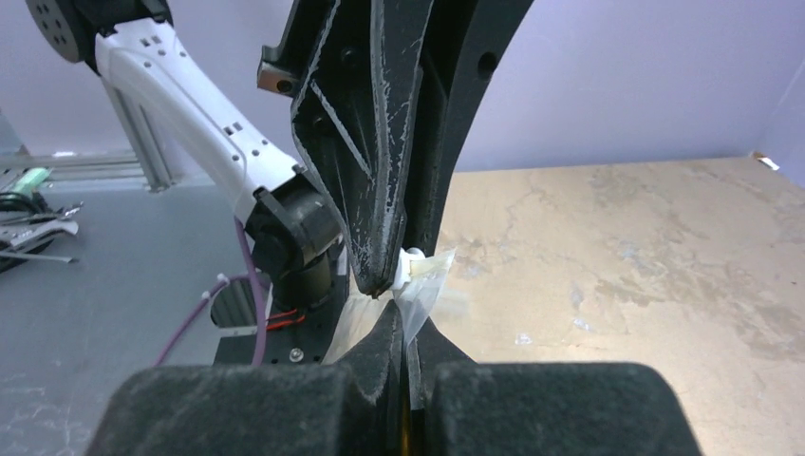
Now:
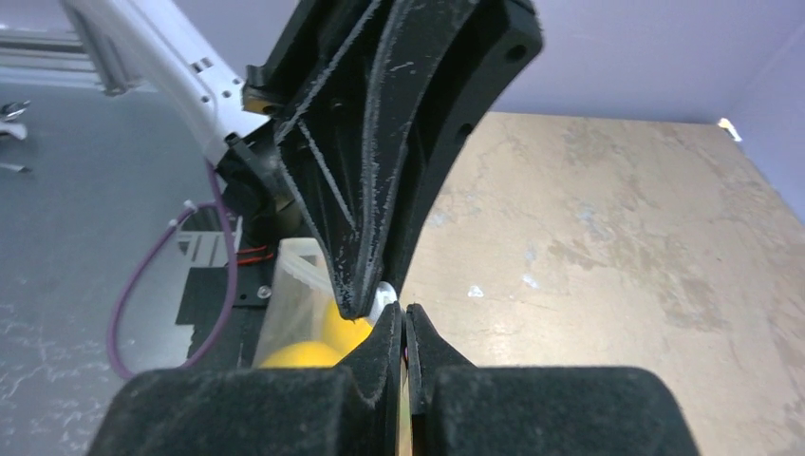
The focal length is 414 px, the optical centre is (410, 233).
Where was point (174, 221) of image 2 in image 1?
[206, 294]
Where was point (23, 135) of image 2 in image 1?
[75, 231]
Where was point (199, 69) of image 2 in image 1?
[231, 132]
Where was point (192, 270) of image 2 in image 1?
[222, 340]
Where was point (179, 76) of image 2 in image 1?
[211, 138]
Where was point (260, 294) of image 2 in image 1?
[292, 358]
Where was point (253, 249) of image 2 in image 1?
[284, 313]
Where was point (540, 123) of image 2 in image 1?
[563, 174]
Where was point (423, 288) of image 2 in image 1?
[465, 339]
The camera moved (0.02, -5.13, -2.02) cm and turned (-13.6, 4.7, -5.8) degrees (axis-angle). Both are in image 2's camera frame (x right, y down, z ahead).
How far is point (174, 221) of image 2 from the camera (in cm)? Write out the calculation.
Same point in image 1: (206, 294)
Lens distortion: small
Without the rotation = (206, 294) rotated by (13.6, -4.7, 5.8) degrees = (162, 172)
Shift in y = 172 - 221 = -49 px
Pixels from centre = 172 - 233 = -61 px
Depth = (focal length × move down - pixels from centre × move ahead) / shift = (414 × (-5.13) - (-61) × (-2.02)) / (-49) = (-2123.82 - 123.22) / (-49) = -2247.04 / (-49) = 45.9 cm
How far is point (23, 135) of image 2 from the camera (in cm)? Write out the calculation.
Same point in image 1: (75, 231)
Lens distortion: small
Without the rotation = (75, 231) rotated by (13.6, -4.7, 5.8) degrees = (6, 86)
Shift in y = 86 - 135 = -49 px
Pixels from centre = 86 - 233 = -147 px
Depth = (focal length × move down - pixels from centre × move ahead) / shift = (414 × (-5.13) - (-147) × (-2.02)) / (-49) = (-2123.82 - 296.94) / (-49) = -2420.76 / (-49) = 49.4 cm
